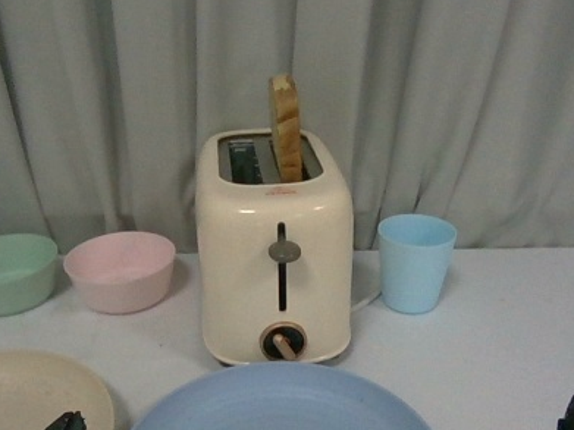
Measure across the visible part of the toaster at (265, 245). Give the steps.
True span ≈ 12.6 cm
Edges: (198, 247), (352, 244)
Apparent span = √((352 − 198)² + (247 − 244)²) = 154 px
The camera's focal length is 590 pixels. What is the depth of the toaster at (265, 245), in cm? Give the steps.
Depth = focal length × true span / apparent span = 590 × 12.6 / 154 = 48.3 cm
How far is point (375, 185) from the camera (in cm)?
66.9
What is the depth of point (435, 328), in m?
0.581
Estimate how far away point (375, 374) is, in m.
0.520
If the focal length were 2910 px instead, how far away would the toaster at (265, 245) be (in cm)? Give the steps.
Depth = focal length × true span / apparent span = 2910 × 12.6 / 154 = 238.1 cm
